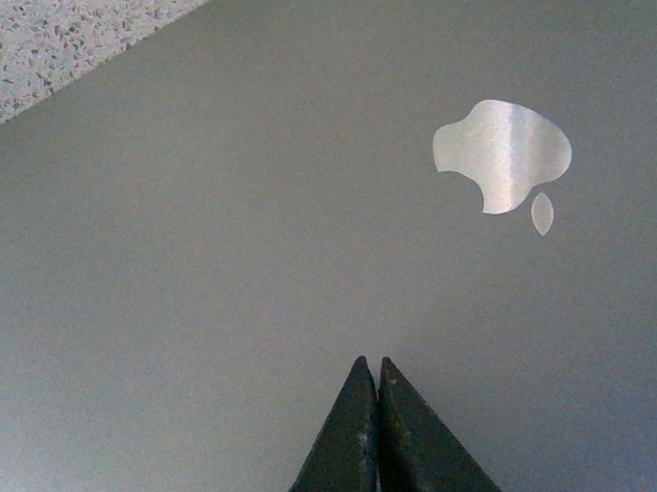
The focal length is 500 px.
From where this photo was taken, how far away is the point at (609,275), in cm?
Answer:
11.3
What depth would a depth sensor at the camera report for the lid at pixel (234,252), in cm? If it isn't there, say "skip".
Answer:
13.2
